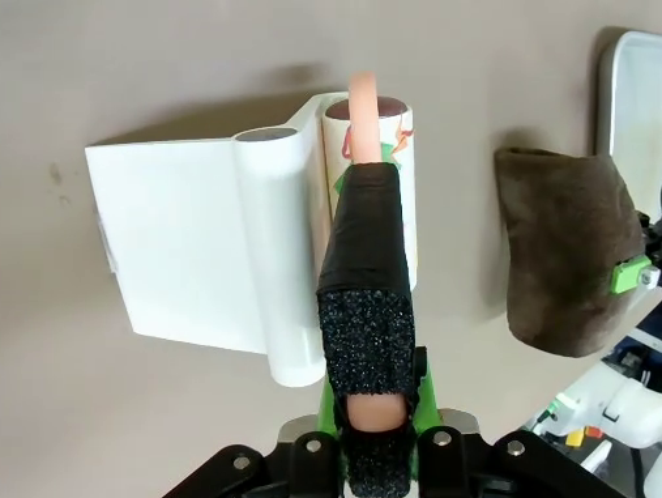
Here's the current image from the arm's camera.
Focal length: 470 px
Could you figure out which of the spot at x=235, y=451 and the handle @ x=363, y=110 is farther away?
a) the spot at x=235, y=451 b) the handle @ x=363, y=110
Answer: b)
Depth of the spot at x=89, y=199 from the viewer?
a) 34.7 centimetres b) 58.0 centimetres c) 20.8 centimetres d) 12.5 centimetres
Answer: c)
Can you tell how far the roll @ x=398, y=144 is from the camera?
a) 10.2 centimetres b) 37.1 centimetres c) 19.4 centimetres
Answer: c)
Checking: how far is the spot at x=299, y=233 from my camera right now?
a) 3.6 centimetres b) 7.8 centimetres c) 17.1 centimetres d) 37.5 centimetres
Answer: c)
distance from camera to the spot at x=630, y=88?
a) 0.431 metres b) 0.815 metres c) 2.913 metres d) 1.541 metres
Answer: a)
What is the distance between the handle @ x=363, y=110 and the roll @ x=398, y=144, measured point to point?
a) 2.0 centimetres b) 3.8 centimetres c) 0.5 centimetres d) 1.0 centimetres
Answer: b)
